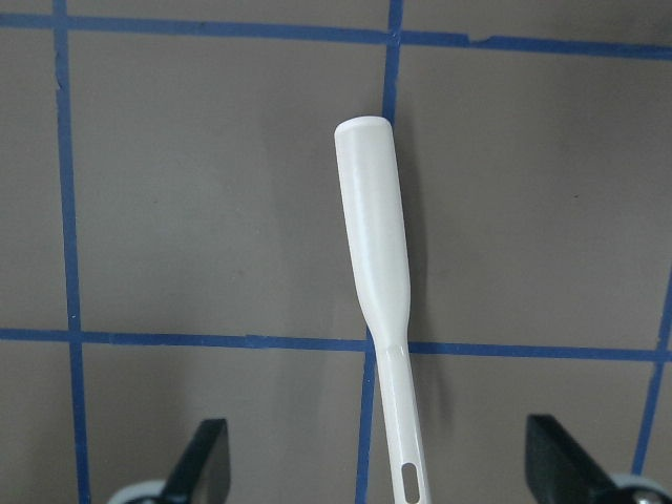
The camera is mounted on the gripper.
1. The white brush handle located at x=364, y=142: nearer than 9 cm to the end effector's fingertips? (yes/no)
no
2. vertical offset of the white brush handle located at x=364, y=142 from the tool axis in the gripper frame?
up 11.5 cm
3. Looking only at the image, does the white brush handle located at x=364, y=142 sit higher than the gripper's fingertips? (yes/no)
yes
